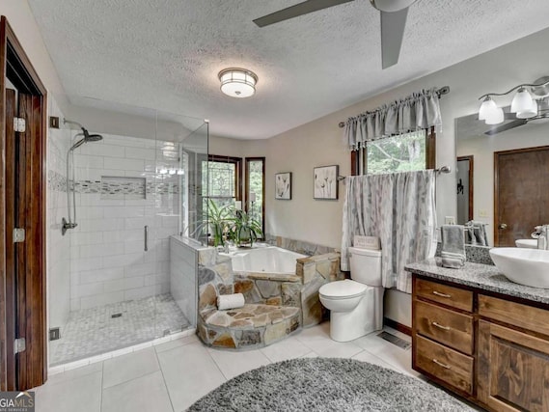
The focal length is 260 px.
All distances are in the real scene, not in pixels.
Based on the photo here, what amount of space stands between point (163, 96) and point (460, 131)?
9.91ft

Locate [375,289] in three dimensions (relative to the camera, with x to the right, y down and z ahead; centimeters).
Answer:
(106, 88, 269)

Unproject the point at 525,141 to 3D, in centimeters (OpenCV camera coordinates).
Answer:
(184, -47, 186)

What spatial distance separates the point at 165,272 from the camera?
3.54 meters

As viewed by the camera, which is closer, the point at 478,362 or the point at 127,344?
the point at 478,362

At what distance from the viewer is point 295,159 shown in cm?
409

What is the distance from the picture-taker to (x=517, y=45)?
6.15 feet

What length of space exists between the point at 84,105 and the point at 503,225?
439 centimetres

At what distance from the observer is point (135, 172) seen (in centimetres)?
343

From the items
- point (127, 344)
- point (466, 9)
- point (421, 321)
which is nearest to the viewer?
point (466, 9)

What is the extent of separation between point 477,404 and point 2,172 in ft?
9.60

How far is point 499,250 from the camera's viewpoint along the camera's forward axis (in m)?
1.83

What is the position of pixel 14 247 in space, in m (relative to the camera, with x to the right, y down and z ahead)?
(-1.73, 0.28, 1.79)

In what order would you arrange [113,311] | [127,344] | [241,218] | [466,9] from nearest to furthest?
[466,9] → [127,344] → [113,311] → [241,218]

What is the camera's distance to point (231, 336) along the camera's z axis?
7.66 ft

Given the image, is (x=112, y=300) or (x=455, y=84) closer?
(x=455, y=84)

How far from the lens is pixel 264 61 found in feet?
7.13

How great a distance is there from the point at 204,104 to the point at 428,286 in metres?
2.98

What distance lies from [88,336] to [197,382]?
1.38 meters

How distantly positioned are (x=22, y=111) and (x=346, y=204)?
2.95m

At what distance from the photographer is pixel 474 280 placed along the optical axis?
5.38ft

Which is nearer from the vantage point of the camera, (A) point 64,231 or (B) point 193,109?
(A) point 64,231

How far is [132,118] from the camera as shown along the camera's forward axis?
3486 mm
